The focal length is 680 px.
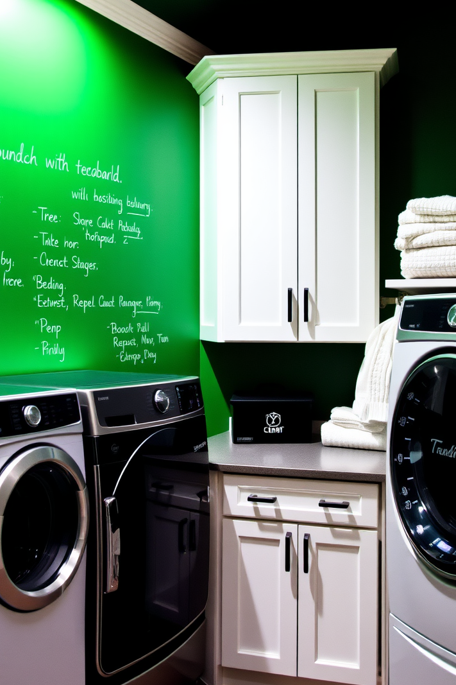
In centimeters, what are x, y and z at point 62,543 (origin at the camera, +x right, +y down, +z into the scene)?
(-47, 57, 191)

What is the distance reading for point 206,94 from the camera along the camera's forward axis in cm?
314

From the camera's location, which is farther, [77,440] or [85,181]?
[85,181]

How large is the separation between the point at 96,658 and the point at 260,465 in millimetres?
875

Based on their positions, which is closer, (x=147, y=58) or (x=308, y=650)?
(x=308, y=650)

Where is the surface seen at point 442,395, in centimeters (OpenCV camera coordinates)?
(66, 16, 210)

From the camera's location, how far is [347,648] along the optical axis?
244 cm

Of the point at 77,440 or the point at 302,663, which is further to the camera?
the point at 302,663

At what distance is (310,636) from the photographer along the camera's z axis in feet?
8.10

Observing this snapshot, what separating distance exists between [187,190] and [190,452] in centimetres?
139

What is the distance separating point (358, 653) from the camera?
243cm

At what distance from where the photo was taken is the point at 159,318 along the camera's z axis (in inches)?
120

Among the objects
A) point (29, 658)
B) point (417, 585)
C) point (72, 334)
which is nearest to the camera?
point (29, 658)

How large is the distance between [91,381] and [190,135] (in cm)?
149

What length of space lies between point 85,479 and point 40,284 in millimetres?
840

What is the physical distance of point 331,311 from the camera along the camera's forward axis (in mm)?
2897

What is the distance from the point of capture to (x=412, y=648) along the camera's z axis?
7.27 ft

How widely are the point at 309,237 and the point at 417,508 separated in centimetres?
124

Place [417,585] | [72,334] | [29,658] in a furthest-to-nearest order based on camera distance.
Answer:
[72,334]
[417,585]
[29,658]

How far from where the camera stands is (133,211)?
288 cm

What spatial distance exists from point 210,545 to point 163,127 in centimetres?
181

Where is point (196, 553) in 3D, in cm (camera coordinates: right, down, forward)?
(-11, 74, 239)

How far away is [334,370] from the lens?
3206mm
